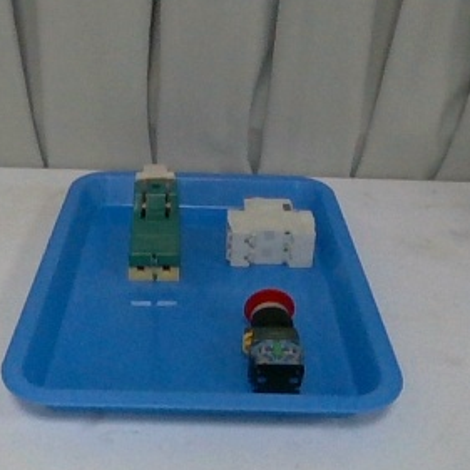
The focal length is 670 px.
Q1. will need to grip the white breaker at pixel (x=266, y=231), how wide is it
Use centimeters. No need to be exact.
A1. That'd be about 8 cm.

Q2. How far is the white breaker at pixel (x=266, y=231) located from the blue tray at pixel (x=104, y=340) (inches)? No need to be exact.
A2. 7 in or so.

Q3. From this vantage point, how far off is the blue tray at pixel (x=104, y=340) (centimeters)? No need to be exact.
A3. Estimated at 51 cm.

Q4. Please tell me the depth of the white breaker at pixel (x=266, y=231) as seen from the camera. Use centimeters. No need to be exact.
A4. Approximately 58 cm.

